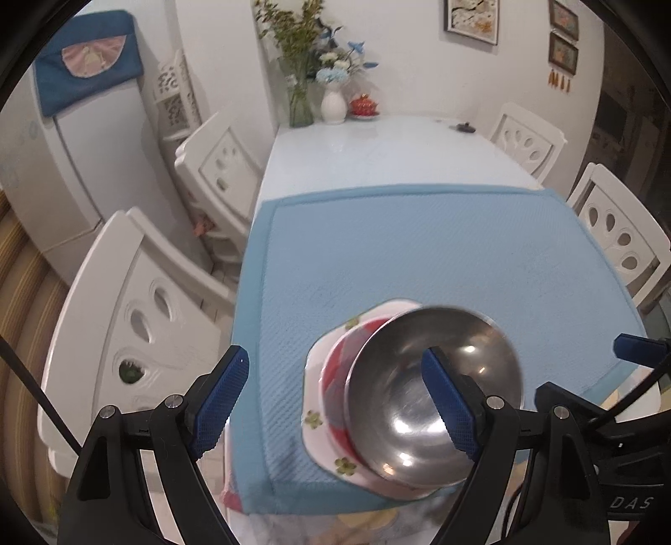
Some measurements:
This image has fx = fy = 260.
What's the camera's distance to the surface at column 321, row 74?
0.653 m
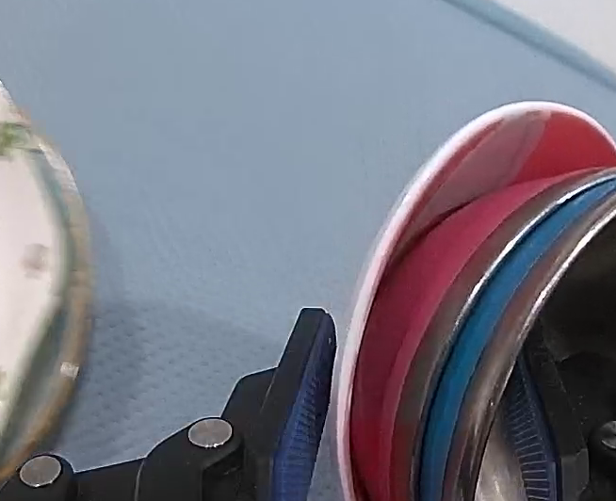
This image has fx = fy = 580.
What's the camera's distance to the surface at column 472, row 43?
0.409 m
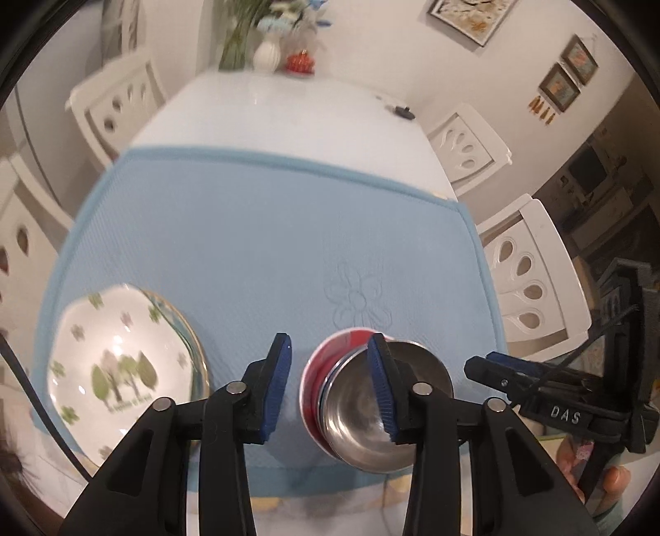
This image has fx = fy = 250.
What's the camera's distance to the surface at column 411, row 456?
0.171 m
